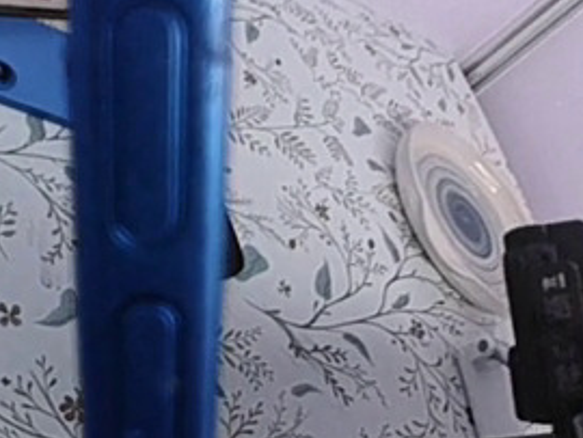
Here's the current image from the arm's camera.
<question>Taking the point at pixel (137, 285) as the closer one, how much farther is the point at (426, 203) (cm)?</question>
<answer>50.9 cm.</answer>
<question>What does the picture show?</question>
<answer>A blue part runs down the left side in front of a surface with a leafy floral print, with a round plate and a black object on the right.</answer>
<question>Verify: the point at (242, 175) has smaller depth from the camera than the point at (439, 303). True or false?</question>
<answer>True.</answer>
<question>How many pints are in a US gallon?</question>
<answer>8 pints</answer>
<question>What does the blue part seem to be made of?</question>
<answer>It seems to be made of plastic.</answer>
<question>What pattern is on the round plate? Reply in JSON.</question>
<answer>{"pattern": "concentric rings"}</answer>
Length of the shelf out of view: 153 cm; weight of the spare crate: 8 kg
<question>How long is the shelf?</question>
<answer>153 cm</answer>
